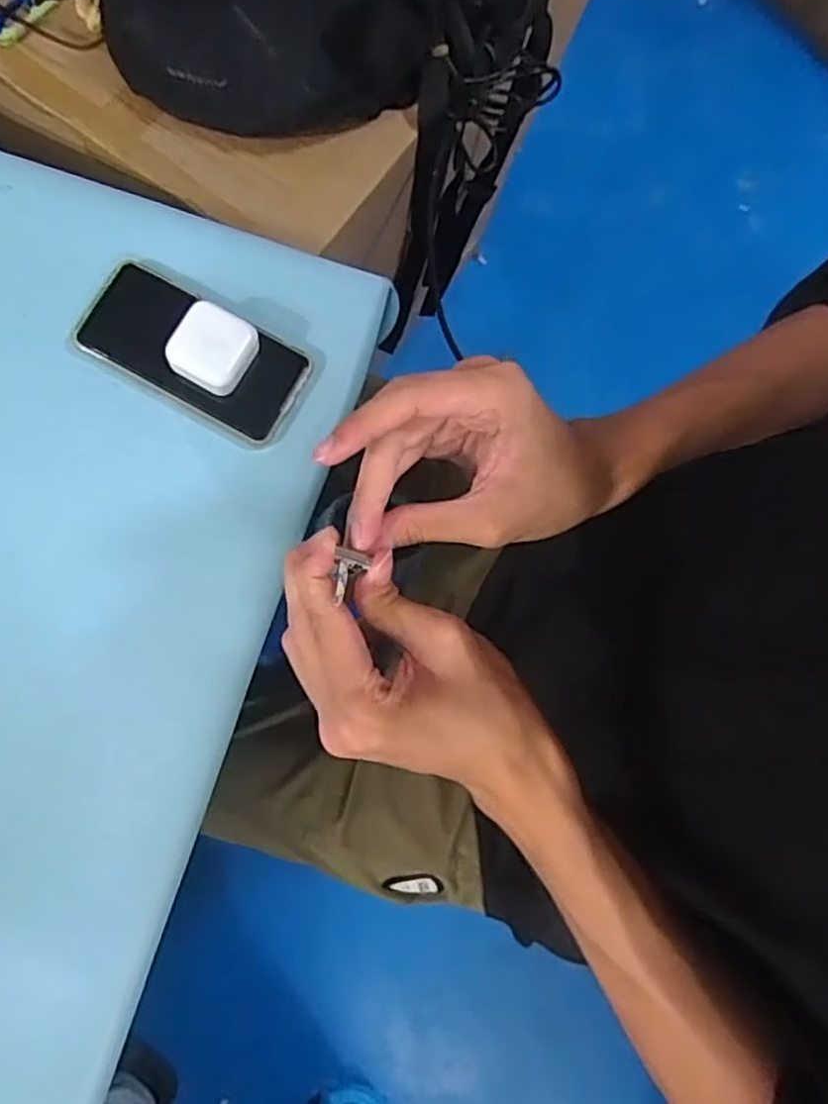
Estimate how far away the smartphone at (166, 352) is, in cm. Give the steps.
Opposite edges: (96, 298), (291, 407)
Physical span across the view ≈ 16.3 cm
Apparent span = √((291 - 96)² + (407 - 298)²) = 223 px
Focal length ≈ 700 px
Depth = focal length · physical span / apparent span = 700 · 16.3 / 223 = 51.2 cm
